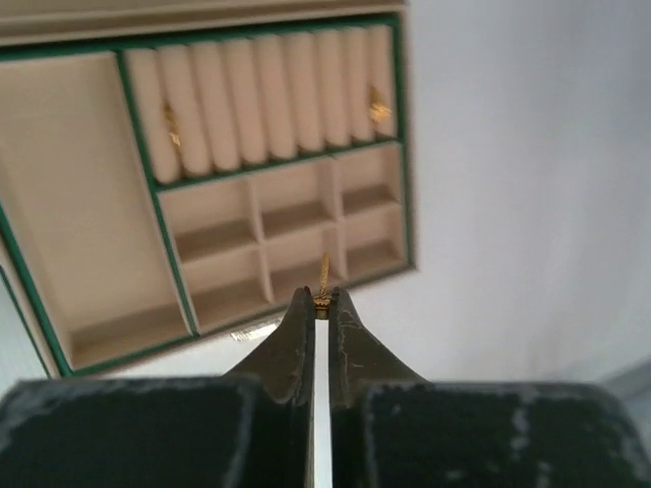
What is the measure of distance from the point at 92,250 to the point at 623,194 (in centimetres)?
51.5

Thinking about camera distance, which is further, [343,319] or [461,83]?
[461,83]

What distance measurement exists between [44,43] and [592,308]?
22.70 inches

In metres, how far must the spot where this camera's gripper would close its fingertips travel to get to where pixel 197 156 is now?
0.116

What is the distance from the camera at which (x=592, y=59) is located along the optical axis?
39.2cm

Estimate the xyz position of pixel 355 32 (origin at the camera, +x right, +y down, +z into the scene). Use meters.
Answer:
(0.016, -0.116, 0.238)

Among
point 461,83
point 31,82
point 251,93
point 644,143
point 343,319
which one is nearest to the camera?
point 343,319

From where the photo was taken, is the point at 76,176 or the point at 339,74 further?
the point at 339,74

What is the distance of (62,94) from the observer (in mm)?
194

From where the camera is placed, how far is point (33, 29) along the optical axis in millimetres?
177

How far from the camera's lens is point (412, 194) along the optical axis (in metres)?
0.284

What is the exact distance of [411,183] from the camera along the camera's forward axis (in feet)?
0.923

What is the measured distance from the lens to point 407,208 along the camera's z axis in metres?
0.286

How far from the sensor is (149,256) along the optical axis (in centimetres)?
22.8

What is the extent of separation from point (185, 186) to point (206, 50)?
67 mm

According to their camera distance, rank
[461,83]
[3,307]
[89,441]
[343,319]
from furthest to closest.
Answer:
[461,83] → [3,307] → [343,319] → [89,441]

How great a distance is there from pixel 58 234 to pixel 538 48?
0.378 meters

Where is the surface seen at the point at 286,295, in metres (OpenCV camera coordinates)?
(-0.025, 0.032, 0.277)

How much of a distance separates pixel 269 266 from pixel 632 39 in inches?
16.02

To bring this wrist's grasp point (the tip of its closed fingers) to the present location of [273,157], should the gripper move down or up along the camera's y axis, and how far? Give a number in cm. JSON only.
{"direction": "up", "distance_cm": 6.6}

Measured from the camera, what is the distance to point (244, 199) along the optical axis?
24.2cm

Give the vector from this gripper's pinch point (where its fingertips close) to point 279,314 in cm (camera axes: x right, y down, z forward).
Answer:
(-2.8, 2.5, 12.1)

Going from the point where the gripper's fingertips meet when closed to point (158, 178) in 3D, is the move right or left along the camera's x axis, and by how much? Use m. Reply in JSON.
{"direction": "left", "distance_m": 0.083}

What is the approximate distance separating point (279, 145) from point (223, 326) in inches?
4.30

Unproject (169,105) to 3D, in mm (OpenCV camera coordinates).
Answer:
(-75, -67, 211)

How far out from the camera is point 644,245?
525mm

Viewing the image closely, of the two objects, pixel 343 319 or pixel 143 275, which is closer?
pixel 343 319
